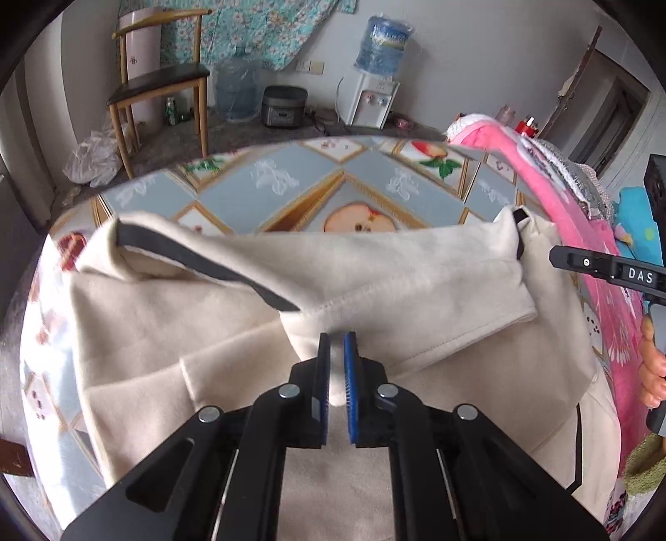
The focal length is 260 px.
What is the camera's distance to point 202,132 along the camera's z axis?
807 mm

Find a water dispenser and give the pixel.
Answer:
(375,88)

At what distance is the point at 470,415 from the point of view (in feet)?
0.202

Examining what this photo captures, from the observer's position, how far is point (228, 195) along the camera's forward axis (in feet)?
0.698

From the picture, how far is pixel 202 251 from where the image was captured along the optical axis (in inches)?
4.56

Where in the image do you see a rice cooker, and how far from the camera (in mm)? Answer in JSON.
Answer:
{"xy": [285, 106], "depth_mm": 1071}

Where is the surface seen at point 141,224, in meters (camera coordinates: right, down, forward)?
(-0.103, -0.030, 0.107)

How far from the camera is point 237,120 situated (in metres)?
1.174

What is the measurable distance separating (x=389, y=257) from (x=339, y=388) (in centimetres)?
8.3

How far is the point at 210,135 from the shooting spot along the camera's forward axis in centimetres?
105.7

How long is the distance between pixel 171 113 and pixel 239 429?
1648 mm

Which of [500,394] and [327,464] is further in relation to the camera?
[500,394]

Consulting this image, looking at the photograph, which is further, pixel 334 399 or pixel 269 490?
pixel 334 399

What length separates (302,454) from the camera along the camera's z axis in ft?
0.383

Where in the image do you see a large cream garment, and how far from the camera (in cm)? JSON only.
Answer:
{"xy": [175, 333], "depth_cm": 13.2}

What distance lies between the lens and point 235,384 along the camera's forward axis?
0.399ft

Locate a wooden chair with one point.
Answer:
[158, 83]

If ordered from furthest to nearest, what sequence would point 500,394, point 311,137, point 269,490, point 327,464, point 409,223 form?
point 311,137
point 409,223
point 500,394
point 327,464
point 269,490

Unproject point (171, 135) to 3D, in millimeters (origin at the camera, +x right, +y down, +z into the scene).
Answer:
(-868, -776, 1009)

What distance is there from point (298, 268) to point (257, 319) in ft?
0.148

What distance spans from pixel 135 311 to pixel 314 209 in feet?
0.552

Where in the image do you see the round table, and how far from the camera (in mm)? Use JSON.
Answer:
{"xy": [291, 187], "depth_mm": 232}
